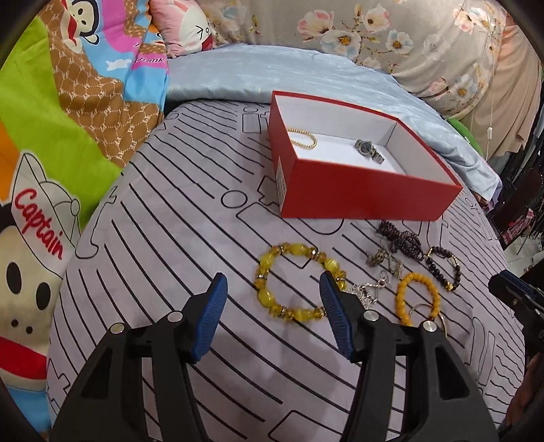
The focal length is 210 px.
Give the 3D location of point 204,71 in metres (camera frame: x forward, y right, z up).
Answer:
(0.400, -0.167, 0.367)

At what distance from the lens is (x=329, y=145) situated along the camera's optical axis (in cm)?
29.7

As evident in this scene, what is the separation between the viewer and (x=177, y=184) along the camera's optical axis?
0.662 ft

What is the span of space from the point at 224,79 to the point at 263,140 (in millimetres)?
224

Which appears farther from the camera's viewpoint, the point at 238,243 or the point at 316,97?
the point at 316,97

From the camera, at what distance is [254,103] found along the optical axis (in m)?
0.367

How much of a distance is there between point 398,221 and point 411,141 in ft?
0.524

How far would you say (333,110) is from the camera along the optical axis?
0.283 meters

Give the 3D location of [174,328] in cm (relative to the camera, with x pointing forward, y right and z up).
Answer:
(6.6, -3.7, -4.1)

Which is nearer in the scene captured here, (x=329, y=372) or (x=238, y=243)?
(x=329, y=372)

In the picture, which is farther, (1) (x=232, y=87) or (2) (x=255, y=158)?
(1) (x=232, y=87)

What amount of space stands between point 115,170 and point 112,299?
22.2 centimetres

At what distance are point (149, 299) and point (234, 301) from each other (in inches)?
2.58

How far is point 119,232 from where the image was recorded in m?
0.156

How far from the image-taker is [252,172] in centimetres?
23.1

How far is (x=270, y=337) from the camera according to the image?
0.423 ft

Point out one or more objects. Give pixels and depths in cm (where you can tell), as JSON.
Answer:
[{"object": "orange bead bracelet", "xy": [417, 298]}, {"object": "dark brown bead bracelet", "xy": [442, 269]}, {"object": "cartoon blanket", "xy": [68, 119]}, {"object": "chunky yellow bead bracelet", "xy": [292, 284]}, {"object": "thin gold bracelet", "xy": [303, 138]}, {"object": "red box", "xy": [357, 190], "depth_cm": 17.1}]

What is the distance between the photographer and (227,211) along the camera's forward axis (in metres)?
0.190
